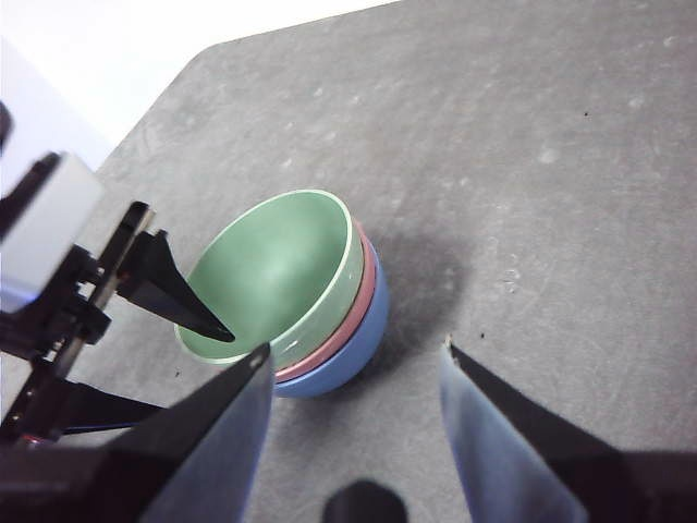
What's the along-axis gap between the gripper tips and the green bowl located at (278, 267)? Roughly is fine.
Roughly 11 inches ahead of the tips.

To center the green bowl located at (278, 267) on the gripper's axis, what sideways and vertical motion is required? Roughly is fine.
The gripper should go 3 inches left and 3 inches down.

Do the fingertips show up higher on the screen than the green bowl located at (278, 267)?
No.

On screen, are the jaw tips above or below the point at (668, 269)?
In the frame, the jaw tips are below the point at (668, 269).

